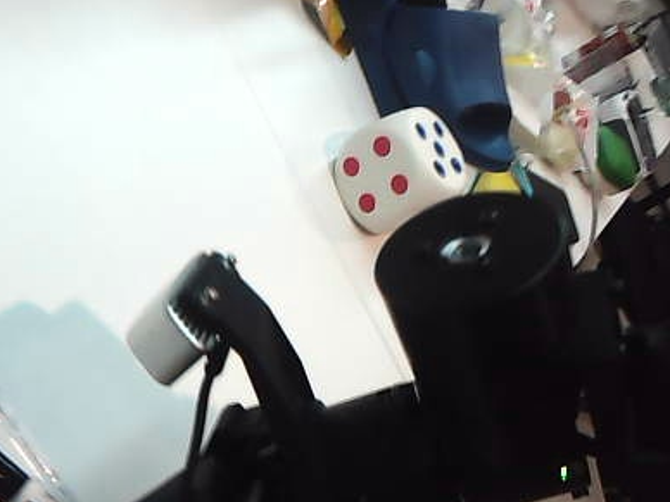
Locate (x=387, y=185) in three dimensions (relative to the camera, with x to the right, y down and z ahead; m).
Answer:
(0.043, -0.053, 0.640)

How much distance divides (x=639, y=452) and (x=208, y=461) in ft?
0.506

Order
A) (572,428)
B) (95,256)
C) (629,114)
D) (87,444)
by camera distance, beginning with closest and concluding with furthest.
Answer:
(572,428), (87,444), (95,256), (629,114)

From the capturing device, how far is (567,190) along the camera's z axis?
1.099 metres

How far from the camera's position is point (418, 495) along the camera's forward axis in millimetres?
273

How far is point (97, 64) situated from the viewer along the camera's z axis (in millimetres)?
503

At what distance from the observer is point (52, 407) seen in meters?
0.382

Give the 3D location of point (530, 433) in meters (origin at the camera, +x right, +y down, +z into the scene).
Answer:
(0.063, 0.059, 0.253)

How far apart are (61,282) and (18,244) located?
3.0 centimetres

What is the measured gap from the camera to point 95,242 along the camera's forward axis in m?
0.445

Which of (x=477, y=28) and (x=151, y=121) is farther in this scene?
(x=477, y=28)

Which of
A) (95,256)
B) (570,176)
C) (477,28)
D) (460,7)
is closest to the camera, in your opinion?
(95,256)

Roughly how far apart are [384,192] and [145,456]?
12.30 inches

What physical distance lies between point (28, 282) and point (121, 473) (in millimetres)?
110

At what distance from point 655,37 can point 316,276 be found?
1491mm

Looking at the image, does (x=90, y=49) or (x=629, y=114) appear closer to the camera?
(x=90, y=49)

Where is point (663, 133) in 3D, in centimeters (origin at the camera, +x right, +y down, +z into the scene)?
(65.0, -23.1, 159.0)

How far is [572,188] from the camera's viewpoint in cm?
112.5

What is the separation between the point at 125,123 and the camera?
0.501m

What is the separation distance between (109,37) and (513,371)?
0.390 meters

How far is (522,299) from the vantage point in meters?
0.232

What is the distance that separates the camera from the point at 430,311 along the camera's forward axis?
0.241 m
